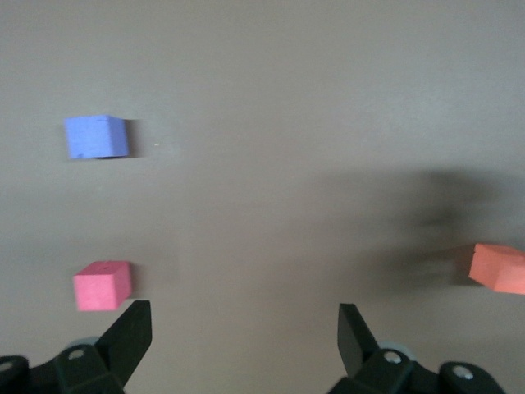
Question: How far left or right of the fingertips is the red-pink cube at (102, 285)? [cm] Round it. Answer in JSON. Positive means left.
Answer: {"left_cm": 24}

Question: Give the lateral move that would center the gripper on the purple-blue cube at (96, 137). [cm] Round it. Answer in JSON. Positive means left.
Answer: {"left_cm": 23}

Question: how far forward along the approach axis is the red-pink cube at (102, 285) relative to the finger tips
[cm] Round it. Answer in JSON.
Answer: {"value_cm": 32}

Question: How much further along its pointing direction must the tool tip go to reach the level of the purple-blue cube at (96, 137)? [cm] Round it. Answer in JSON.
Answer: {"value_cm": 30}

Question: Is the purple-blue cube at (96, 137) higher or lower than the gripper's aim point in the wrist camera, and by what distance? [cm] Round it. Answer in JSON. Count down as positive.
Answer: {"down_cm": -13}

